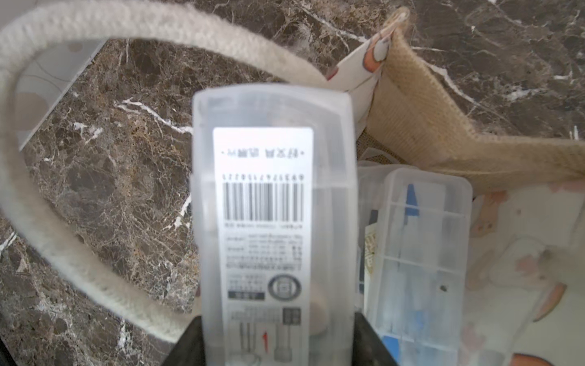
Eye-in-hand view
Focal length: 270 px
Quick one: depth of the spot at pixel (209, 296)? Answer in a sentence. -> Seen from the camera, the spot at pixel (209, 296) lies at a depth of 7.4 cm.
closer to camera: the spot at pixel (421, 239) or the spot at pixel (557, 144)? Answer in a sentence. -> Of the two, the spot at pixel (421, 239) and the spot at pixel (557, 144), the one nearest the camera is the spot at pixel (557, 144).
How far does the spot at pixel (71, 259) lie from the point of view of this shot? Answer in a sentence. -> The camera sees the spot at pixel (71, 259) at a depth of 9.1 cm.
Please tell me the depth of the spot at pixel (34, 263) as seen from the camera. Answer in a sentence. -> The distance from the camera to the spot at pixel (34, 263) is 30.4 cm.
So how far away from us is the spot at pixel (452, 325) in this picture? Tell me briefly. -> The depth of the spot at pixel (452, 325) is 14.1 cm.
